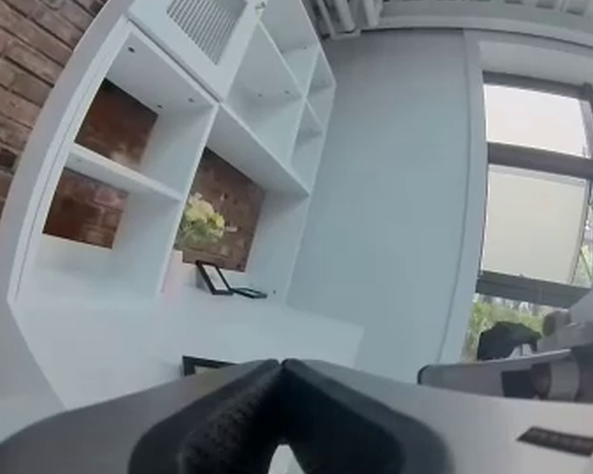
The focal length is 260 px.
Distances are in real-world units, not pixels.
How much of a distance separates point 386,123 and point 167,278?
1.38 m

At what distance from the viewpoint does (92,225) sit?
613mm

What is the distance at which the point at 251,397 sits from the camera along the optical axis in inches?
3.51

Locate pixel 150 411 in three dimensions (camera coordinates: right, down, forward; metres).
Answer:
(-0.042, 0.052, 0.063)

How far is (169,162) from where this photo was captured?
576mm

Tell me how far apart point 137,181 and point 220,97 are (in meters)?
0.28

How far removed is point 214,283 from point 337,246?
0.69m

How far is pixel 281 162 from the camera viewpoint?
2.960 feet

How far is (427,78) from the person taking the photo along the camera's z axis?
1.40 meters

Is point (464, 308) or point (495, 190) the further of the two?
point (495, 190)

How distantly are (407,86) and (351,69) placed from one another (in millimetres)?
399

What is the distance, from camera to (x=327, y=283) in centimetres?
134.4

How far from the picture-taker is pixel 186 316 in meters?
0.52

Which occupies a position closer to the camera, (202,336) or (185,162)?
(202,336)

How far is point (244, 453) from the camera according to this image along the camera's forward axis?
0.262 ft

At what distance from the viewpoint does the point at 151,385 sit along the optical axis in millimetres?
237

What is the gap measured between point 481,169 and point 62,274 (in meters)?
1.71

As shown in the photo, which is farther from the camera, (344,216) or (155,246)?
(344,216)

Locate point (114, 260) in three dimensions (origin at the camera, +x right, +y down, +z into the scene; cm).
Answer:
(-45.7, 6.4, 58.4)

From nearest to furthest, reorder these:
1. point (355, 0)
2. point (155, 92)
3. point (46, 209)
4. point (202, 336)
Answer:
point (46, 209) < point (202, 336) < point (155, 92) < point (355, 0)

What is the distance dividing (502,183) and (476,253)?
675mm

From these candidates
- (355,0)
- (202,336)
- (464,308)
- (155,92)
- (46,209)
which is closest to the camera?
(46,209)

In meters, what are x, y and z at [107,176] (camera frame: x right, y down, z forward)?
(-0.384, -0.122, 0.458)
